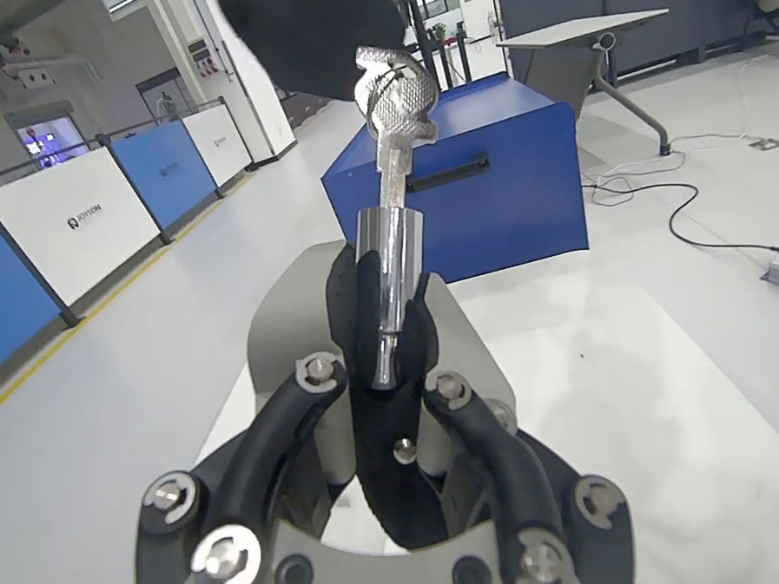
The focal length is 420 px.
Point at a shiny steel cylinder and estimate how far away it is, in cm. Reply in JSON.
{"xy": [386, 230], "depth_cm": 11.4}
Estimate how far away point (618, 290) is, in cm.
54.1
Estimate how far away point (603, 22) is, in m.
2.10
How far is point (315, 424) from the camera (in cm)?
7.8
